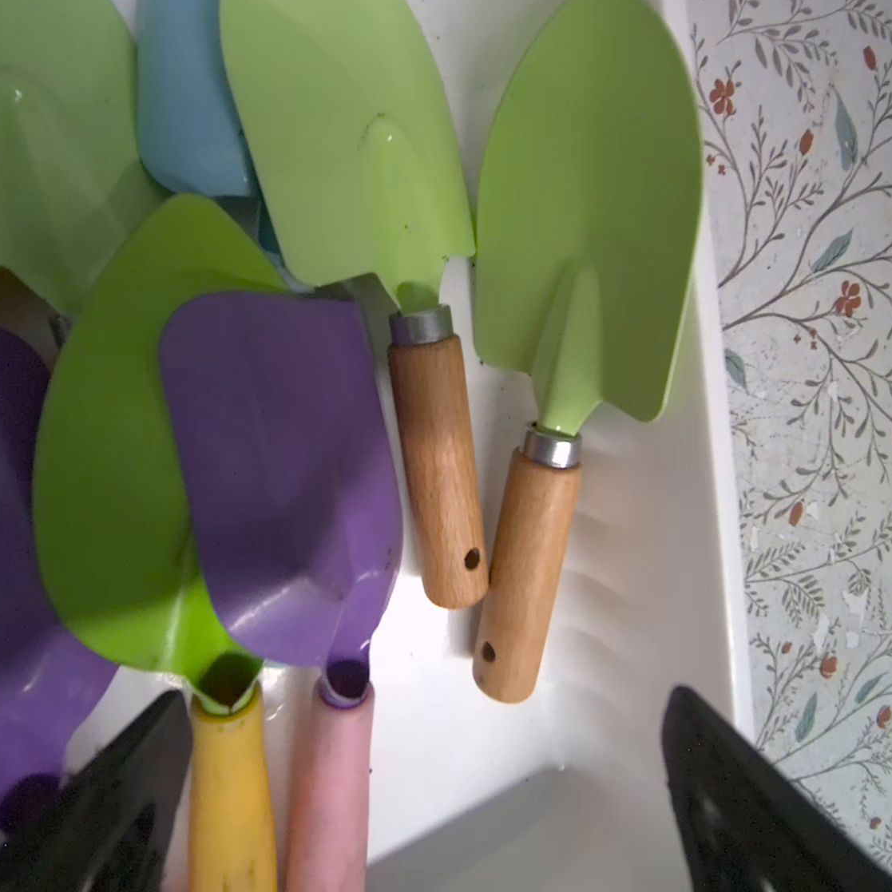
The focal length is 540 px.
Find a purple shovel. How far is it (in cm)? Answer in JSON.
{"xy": [267, 364], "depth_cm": 12.1}
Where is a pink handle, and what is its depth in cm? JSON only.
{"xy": [331, 794], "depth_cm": 14.2}
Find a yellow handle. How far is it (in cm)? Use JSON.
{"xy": [229, 777], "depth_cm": 12.9}
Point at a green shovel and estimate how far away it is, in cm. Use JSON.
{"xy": [592, 161], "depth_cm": 13.8}
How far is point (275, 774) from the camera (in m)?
0.157
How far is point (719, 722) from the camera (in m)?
0.083
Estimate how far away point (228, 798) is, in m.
0.130
